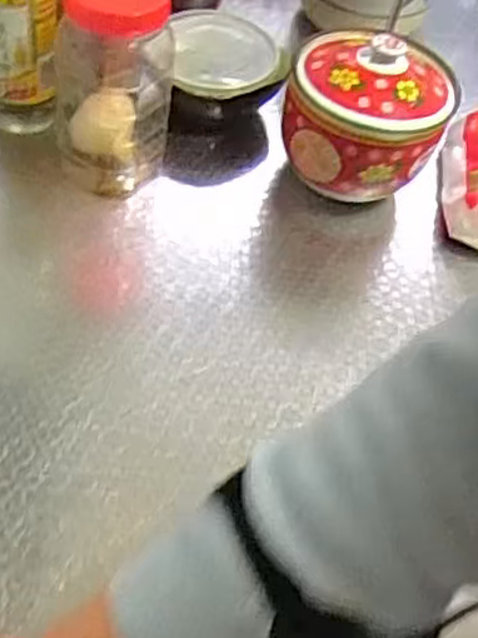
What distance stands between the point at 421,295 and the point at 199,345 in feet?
0.58

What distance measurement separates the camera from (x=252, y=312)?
553mm

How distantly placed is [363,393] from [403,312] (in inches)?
11.28

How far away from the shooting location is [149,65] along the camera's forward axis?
1.966ft

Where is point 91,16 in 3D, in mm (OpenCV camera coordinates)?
(-94, -194, 482)

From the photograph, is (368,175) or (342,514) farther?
(368,175)

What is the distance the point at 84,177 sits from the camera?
589 mm

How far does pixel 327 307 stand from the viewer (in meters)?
0.57

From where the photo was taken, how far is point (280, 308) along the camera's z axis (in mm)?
561

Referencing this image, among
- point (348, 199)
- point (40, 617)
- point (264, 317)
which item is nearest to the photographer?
point (40, 617)

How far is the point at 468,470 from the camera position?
270 mm

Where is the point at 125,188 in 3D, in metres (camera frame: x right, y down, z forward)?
(-0.090, -0.103, 0.599)

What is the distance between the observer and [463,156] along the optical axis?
0.67 meters

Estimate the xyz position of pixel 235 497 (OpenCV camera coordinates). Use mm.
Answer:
(-2, 71, 308)

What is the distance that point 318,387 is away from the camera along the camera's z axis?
0.52 meters

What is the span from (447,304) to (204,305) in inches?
7.18

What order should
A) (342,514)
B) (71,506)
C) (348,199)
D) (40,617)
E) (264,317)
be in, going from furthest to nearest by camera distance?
1. (348,199)
2. (264,317)
3. (71,506)
4. (40,617)
5. (342,514)

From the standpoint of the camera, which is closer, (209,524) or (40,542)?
(209,524)

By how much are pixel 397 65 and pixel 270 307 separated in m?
0.19

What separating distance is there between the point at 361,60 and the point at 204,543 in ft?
1.29

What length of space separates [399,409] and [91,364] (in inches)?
10.75

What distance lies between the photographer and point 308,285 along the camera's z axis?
58.1cm

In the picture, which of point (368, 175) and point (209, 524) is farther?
point (368, 175)
